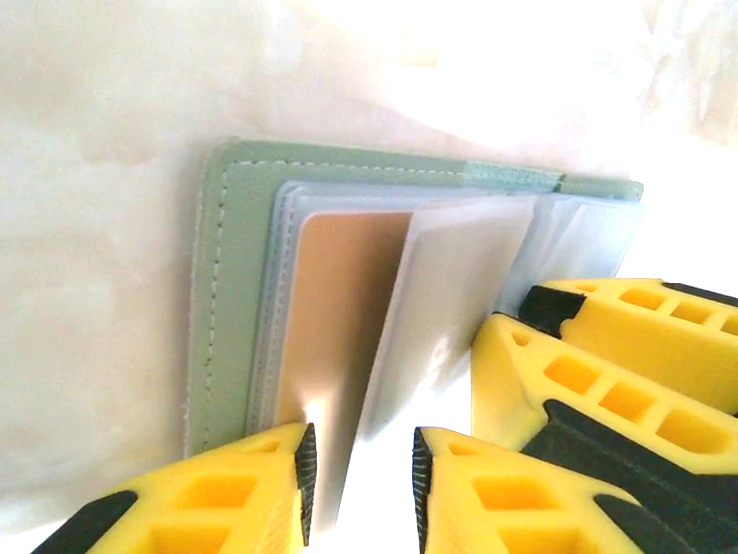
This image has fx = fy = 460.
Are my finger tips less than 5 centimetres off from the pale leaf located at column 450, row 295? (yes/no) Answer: yes
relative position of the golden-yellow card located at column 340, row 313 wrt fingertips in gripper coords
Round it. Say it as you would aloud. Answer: left: zero centimetres; up: three centimetres; forward: one centimetre
